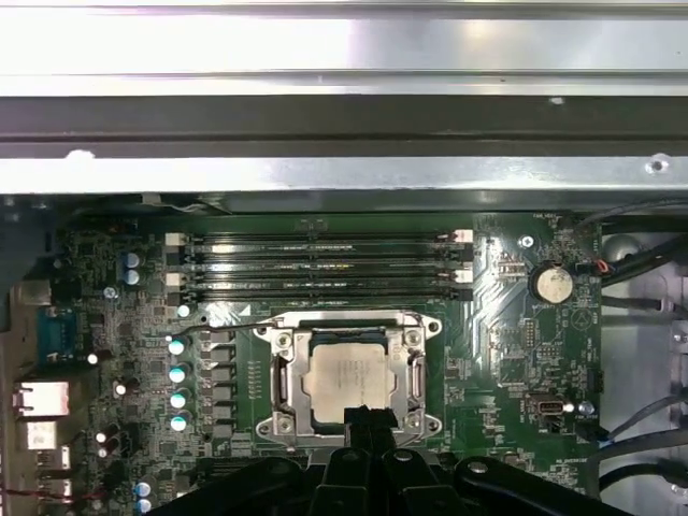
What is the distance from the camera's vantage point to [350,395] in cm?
23.2

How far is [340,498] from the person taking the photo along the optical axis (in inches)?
3.70

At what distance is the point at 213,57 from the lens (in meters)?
0.256

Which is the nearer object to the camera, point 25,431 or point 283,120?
point 283,120

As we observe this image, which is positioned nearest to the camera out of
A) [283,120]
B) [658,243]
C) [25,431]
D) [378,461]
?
[283,120]

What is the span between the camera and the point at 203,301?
0.771 feet

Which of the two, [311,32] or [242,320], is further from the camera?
[311,32]

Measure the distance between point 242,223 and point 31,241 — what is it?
9.6cm

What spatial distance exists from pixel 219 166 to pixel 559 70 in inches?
10.01

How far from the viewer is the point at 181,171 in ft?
0.278

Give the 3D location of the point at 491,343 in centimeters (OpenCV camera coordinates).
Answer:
(8.4, 4.6, 24.1)

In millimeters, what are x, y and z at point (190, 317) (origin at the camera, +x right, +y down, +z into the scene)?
(-85, 30, 236)

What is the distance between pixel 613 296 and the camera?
258mm

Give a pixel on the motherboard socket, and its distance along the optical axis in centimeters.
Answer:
(281, 377), 23.4 centimeters

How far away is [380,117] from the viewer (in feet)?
0.276

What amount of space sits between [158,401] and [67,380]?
4.8 centimetres

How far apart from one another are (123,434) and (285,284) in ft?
0.395

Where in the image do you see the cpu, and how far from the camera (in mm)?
[353,377], 231 mm

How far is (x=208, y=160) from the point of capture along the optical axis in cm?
8.5
